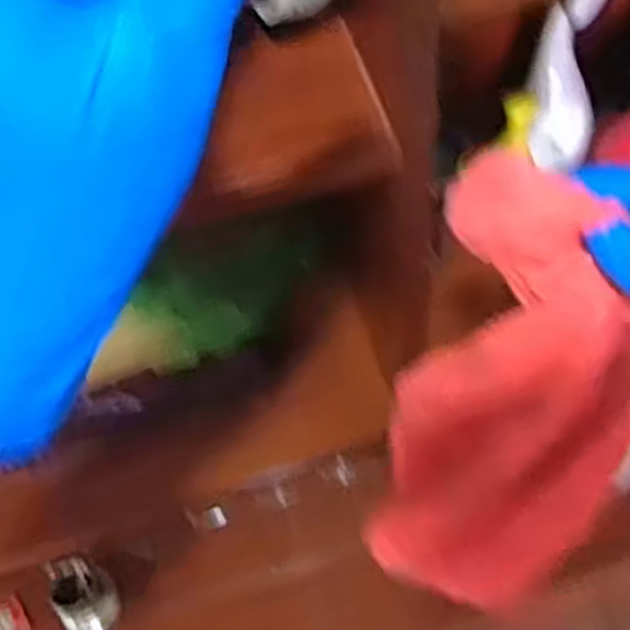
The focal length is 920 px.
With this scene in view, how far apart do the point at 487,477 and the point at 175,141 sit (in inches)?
8.61

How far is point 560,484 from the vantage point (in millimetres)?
363

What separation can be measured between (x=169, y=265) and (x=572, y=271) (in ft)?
1.174

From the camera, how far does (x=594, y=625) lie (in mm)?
1862

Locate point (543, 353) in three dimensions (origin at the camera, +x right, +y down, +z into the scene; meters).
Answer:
(0.080, 0.012, 0.321)

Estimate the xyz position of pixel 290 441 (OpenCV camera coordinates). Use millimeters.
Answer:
(-28, 155, 1196)

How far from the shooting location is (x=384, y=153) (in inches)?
17.89

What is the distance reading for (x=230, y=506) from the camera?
1189 millimetres

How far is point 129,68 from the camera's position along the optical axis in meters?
0.173

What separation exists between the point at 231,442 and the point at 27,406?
3.135ft

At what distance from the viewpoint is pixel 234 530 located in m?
1.192

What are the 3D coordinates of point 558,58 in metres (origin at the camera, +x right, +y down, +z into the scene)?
(0.201, -0.213, 0.728)

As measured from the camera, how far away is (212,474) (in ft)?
3.847

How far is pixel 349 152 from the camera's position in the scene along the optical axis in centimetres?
45.2

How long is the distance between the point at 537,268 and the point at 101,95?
0.178 metres

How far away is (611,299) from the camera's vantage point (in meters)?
0.309
